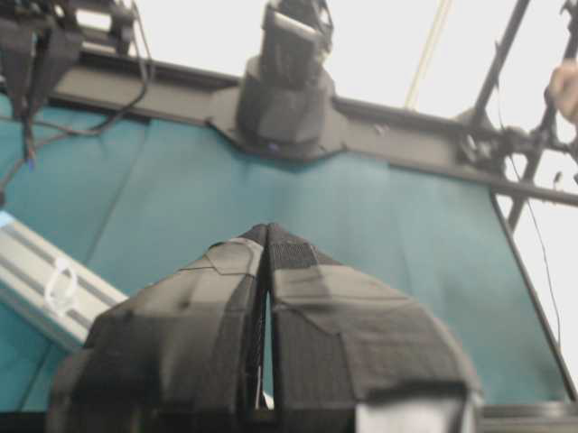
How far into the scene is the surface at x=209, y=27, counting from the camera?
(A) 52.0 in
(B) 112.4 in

A

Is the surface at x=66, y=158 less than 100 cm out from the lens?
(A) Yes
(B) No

A

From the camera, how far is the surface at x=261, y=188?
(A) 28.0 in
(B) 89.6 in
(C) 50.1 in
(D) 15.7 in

A

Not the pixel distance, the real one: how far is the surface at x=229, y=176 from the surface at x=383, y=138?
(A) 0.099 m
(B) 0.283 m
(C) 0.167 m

B

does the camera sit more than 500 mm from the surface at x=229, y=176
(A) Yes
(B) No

A

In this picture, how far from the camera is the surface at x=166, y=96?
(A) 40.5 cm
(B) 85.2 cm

B

